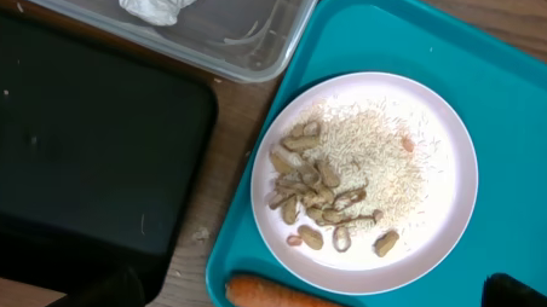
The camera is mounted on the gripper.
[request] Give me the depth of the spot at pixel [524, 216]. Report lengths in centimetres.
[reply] I'd estimate 33.8 centimetres.
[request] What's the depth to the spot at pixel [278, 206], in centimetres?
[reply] 32.2 centimetres, roughly.
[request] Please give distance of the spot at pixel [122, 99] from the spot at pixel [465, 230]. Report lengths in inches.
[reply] My estimate is 12.2 inches.
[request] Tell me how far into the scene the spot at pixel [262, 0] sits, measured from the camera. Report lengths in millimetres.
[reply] I'd estimate 300 millimetres.
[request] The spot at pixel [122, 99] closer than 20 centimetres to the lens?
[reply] no
